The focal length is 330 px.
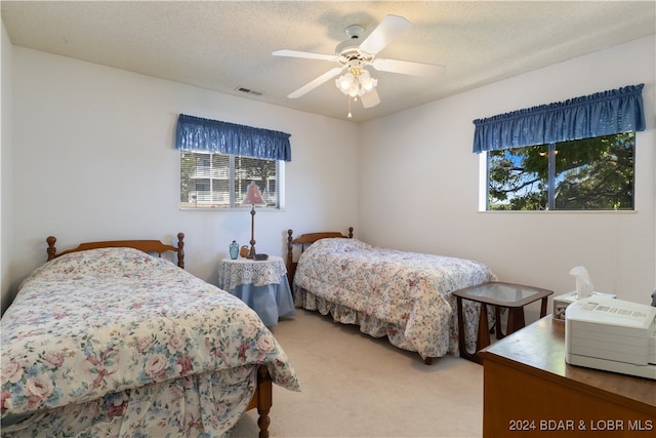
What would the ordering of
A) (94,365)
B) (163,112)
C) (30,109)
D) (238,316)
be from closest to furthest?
(94,365), (238,316), (30,109), (163,112)

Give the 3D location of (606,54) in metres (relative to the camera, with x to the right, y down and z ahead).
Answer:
(2.28, -1.35, 2.71)

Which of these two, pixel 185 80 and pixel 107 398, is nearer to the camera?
pixel 107 398

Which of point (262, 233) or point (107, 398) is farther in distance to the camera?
point (262, 233)

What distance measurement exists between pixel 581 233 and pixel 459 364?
1.54 m

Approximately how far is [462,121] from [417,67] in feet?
5.56

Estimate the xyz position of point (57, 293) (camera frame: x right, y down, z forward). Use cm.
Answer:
(-164, 46, 201)

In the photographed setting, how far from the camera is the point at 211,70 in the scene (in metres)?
3.16

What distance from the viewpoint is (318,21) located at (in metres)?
2.29

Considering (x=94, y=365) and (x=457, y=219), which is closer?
(x=94, y=365)

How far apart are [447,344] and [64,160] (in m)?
3.65

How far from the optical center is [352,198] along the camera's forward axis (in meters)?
4.97

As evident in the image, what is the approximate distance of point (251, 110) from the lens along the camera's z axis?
401cm

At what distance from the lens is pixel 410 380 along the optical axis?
2.41 metres

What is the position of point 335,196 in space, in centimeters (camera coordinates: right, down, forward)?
(11, -33, 477)

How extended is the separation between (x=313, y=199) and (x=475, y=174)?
204 centimetres

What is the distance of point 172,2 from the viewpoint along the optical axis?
2119 mm

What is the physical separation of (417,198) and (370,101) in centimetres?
185

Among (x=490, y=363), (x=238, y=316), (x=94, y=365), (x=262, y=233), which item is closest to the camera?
(x=490, y=363)

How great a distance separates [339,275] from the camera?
11.5ft

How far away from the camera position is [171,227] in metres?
3.48

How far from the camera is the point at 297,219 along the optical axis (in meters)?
4.38

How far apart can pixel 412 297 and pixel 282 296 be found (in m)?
1.47
